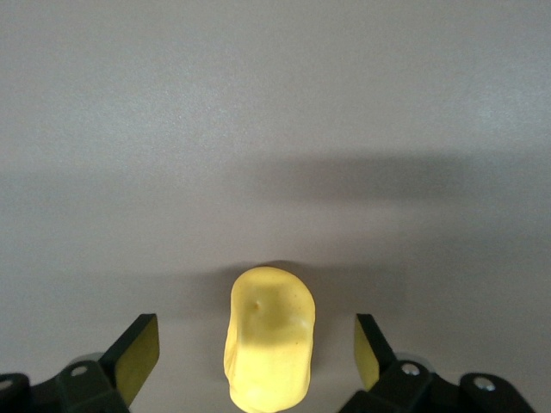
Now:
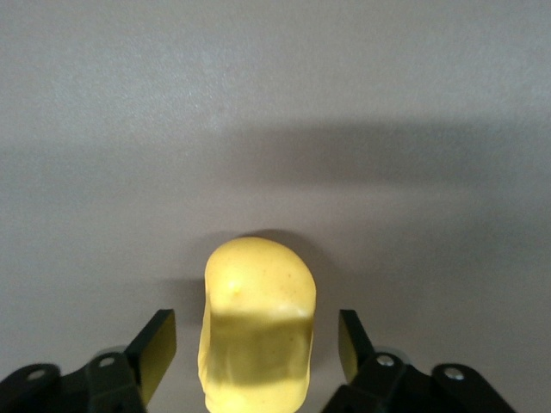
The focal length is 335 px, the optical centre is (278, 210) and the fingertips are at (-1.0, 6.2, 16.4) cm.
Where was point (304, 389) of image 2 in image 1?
[306, 384]
